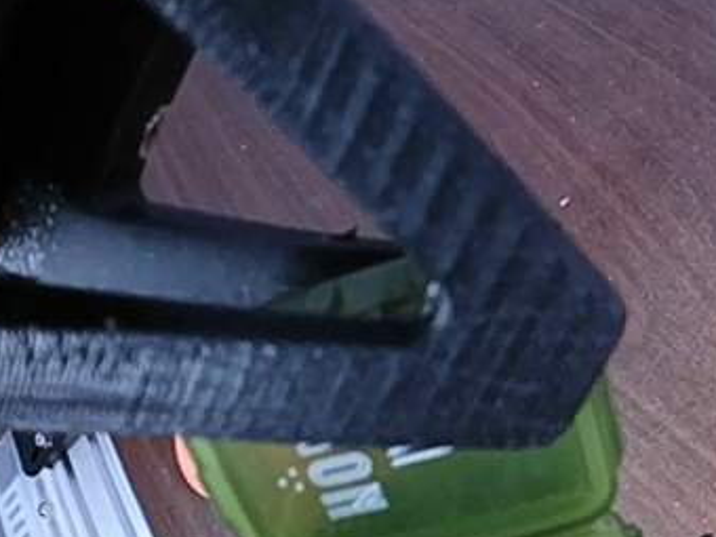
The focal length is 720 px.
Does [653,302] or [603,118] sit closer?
[653,302]

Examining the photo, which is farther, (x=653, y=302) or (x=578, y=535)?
(x=653, y=302)

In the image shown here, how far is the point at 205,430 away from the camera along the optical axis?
0.057 m

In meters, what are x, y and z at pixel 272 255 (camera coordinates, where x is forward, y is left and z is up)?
(0.091, 0.011, 0.002)

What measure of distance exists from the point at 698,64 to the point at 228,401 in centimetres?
32.8

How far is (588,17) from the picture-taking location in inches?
13.87

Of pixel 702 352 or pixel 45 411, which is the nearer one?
pixel 45 411

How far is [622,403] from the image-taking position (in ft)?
0.921

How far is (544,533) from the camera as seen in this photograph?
2.89 inches

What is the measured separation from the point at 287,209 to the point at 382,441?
1.178 ft

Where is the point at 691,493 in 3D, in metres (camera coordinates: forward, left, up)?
(0.253, -0.129, -0.092)

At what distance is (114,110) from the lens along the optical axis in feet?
0.296

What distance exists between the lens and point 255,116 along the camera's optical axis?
0.453m

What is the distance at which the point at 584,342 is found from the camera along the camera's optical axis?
55 mm

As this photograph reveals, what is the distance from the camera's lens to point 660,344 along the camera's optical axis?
280 millimetres

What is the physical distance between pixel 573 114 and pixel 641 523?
19.7 centimetres

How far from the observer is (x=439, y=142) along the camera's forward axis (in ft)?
0.164

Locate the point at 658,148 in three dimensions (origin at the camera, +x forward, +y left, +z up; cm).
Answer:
(30.9, -13.9, 5.5)

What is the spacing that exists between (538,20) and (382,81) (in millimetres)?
357

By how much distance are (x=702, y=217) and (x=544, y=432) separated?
26.8cm

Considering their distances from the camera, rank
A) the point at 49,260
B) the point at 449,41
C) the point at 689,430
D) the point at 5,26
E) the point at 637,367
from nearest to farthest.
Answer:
the point at 5,26, the point at 49,260, the point at 689,430, the point at 637,367, the point at 449,41

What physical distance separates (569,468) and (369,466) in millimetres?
21

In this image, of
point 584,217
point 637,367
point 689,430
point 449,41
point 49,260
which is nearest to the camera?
point 49,260
